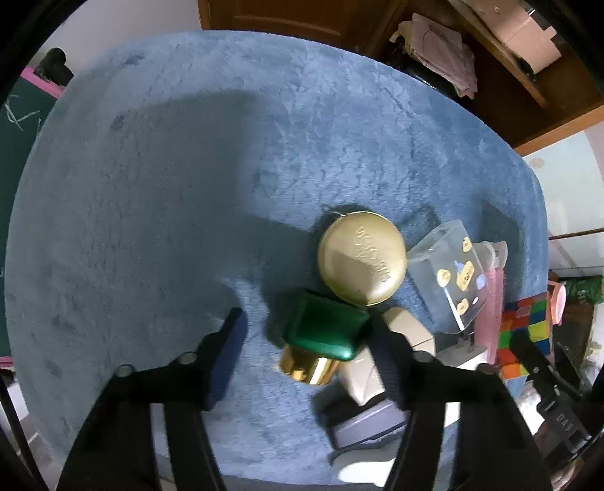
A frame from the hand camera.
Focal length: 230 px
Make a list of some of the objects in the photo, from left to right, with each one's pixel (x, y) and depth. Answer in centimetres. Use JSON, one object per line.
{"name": "beige box", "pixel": [359, 376], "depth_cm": 11.1}
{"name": "round gold tin", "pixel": [362, 256], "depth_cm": 12.4}
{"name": "clear plastic box", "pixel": [445, 267], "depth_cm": 11.9}

